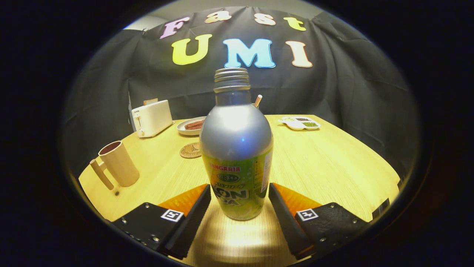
Quick one: depth of the silver bottle at <236, 148> in inches?

about 3.4 inches

When you look at this picture and think about how far things are from the camera, which would you say is nearer, the white toaster at <152, 118> or the round brown coaster at <190, 150>?

the round brown coaster

The wooden table at <326, 162> is how far from the camera in inches?

about 9.5 inches

Width of the silver bottle at <236, 148> please. [inches]

about 2.3 inches

Compute the depth of the white divided tray at <299, 122> in camera coordinates. [inches]

about 18.6 inches

